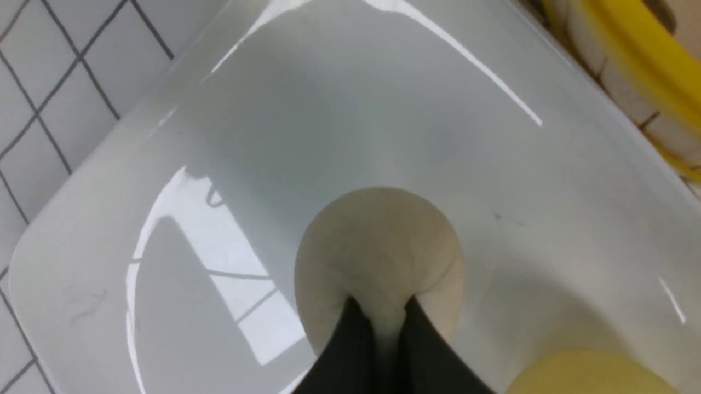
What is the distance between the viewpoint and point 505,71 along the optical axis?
16.9cm

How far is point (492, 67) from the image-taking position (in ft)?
0.566

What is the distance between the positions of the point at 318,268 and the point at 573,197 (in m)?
0.093

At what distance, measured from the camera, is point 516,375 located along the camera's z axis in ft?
0.574

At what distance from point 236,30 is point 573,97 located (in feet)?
0.436

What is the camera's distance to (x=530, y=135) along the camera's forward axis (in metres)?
0.170

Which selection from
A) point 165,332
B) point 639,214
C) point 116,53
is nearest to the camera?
point 639,214

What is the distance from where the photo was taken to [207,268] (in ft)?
0.727

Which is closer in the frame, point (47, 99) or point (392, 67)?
point (392, 67)

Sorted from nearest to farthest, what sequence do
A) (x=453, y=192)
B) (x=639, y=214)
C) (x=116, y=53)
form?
(x=639, y=214) < (x=453, y=192) < (x=116, y=53)

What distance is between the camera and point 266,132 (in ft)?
0.695

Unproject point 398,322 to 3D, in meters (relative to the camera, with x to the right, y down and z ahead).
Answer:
(0.008, 0.023, 0.100)

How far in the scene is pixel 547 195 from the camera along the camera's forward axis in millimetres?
169

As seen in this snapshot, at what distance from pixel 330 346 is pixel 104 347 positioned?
0.633 feet

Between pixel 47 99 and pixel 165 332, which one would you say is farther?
pixel 47 99

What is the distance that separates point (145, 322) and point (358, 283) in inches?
6.48

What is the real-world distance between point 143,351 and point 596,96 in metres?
0.218

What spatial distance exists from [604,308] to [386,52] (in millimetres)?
119

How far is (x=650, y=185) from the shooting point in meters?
0.147

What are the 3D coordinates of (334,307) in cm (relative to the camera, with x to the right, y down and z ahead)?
(-0.6, 2.4, 11.5)

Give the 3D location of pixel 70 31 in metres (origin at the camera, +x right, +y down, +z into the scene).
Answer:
(-0.153, -0.092, 0.262)

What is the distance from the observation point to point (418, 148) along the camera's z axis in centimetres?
18.7
